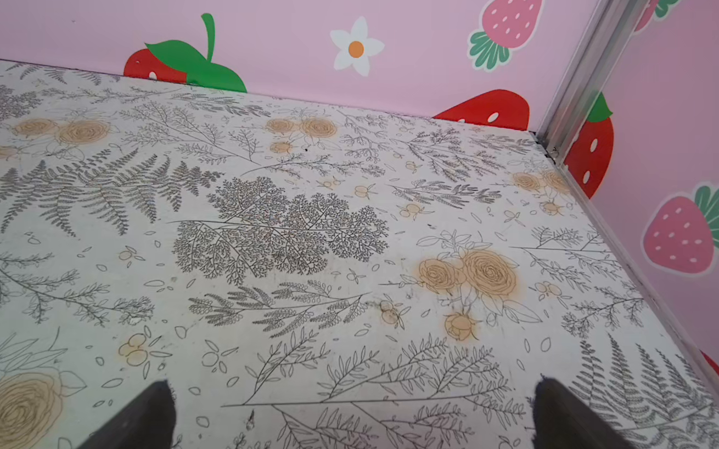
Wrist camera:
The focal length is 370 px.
which is nearer, the spot at pixel (571, 69) or the spot at pixel (674, 182)
Format: JSON
Answer:
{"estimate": "spot at pixel (674, 182)"}
Distance of the spot at pixel (685, 318) from the lens (mm)? Format: JSON
Answer:
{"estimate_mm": 314}
Distance of the spot at pixel (632, 222) relative to the spot at pixel (571, 69) (mm)? Format: JSON
Answer:
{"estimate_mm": 186}
So how far away from us is the spot at pixel (696, 293) in this picture (mm)? Format: JSON
Answer:
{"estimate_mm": 306}
What is the distance between the camera and the spot at pixel (156, 35) (mm)? Format: JSON
Answer:
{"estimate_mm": 414}
How far are the spot at pixel (685, 318) and the spot at pixel (696, 293) from each other (mm)? Format: JSON
Answer:
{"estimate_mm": 22}
I need to know: is the spot at pixel (632, 222) nearer the camera than the spot at pixel (459, 408) is? Format: JSON
Answer:
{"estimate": false}
